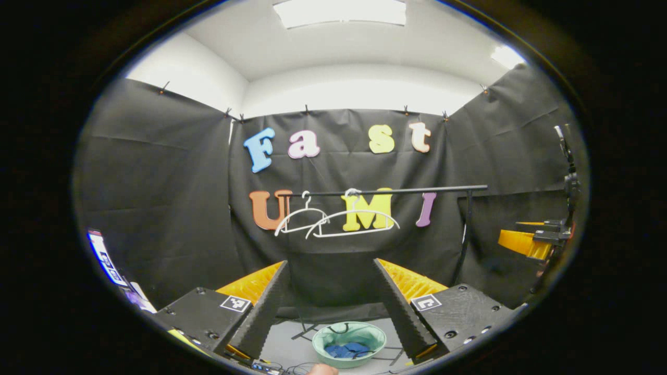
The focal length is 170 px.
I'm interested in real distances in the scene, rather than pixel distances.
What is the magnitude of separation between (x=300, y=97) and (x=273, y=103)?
0.347 m

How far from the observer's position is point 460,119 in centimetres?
86.7

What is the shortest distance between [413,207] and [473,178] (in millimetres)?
523

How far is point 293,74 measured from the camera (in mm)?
1660

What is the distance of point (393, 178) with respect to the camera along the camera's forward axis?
102.6cm

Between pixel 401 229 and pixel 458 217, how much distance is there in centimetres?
46.2

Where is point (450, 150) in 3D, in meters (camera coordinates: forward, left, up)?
(1.002, -0.892, 0.341)

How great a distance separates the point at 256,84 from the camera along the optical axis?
1.714 m

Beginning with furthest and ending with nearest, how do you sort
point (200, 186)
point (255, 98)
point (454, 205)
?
point (255, 98)
point (454, 205)
point (200, 186)

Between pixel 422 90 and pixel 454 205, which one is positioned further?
pixel 422 90

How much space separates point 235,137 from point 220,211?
0.627m

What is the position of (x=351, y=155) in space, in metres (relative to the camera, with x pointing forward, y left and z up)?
(1.049, -0.123, 0.248)

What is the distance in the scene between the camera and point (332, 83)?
5.270 ft

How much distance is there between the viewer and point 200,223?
72.3 cm

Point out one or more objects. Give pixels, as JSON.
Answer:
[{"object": "blue clothes", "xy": [347, 350]}, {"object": "black rail", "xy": [396, 191]}, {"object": "green laundry hamper", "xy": [325, 340]}]

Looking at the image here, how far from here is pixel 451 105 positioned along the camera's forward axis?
53.04 inches

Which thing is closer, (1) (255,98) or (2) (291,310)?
(2) (291,310)

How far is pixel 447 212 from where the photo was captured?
3.184ft
